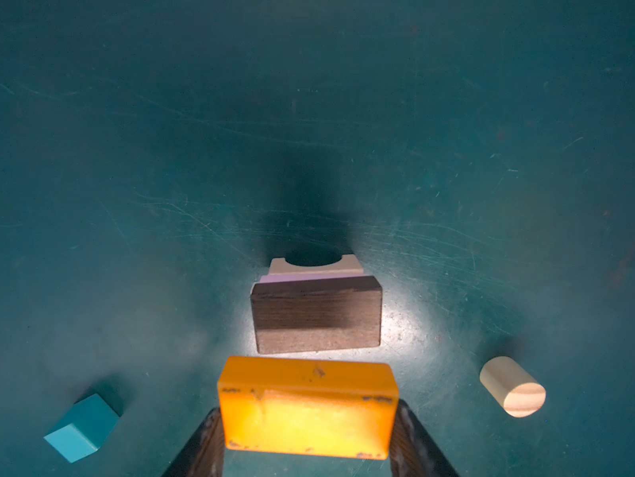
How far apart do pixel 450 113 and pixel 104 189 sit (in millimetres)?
224

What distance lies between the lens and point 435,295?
8.10 inches

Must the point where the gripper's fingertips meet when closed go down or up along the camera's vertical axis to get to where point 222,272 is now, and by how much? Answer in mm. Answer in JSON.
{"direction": "up", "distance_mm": 35}

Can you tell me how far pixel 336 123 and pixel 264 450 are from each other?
161 mm

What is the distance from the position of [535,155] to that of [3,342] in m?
0.41

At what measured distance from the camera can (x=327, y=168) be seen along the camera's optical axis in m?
0.18

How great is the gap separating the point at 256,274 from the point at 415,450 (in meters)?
0.15

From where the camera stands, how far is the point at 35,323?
0.625 ft

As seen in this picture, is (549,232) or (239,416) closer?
(239,416)

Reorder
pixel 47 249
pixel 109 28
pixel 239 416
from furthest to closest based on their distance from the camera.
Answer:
1. pixel 47 249
2. pixel 109 28
3. pixel 239 416

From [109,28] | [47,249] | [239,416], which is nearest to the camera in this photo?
[239,416]

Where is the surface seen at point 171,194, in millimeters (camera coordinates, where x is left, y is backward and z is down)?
(98, -174, -27)

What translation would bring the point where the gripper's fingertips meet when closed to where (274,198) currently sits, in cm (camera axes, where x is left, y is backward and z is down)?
(2.3, -9.1, -8.2)

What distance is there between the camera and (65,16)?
0.15m

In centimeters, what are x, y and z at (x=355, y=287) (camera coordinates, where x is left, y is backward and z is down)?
(-1.7, -12.2, 2.2)

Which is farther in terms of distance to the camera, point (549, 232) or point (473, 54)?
point (549, 232)

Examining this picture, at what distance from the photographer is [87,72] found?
155mm

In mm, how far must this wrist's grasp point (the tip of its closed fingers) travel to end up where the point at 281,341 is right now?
38

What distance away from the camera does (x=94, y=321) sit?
19.3 centimetres

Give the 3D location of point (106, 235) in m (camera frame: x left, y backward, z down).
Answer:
(0.147, -0.178, -0.001)

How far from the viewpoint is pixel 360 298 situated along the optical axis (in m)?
0.12

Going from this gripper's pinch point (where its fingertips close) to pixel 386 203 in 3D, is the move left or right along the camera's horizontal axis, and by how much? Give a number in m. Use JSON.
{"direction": "right", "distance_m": 0.052}

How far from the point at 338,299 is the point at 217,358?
0.14 metres

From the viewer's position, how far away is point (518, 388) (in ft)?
0.65

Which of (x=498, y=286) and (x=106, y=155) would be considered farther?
(x=498, y=286)

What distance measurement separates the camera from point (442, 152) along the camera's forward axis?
18.0 centimetres

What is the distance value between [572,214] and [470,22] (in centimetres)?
13.6
